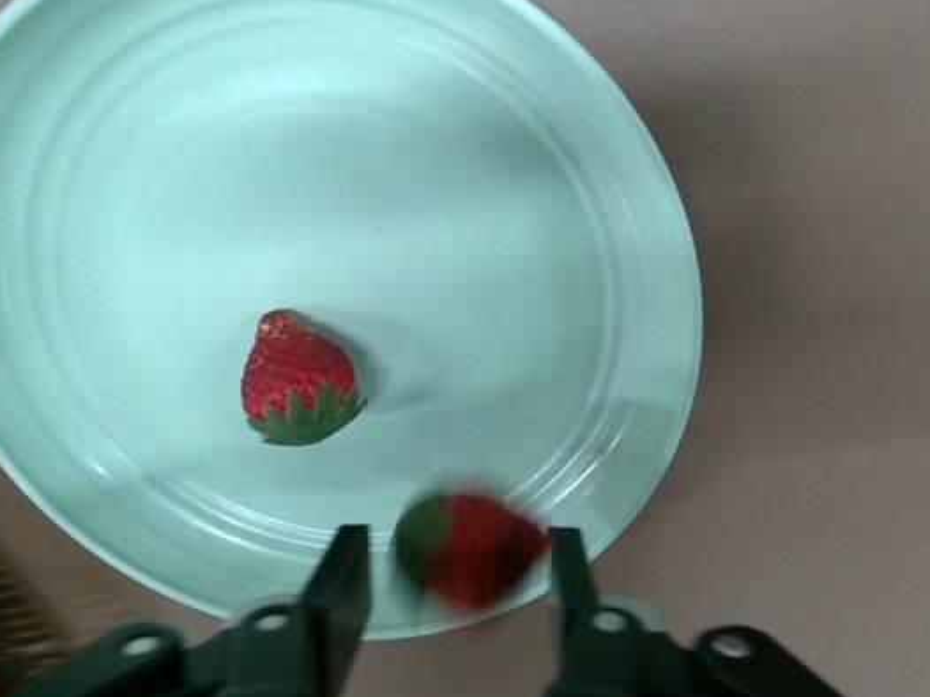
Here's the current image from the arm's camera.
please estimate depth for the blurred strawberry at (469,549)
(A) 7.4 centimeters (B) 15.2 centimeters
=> B
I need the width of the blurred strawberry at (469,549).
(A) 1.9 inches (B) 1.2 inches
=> B
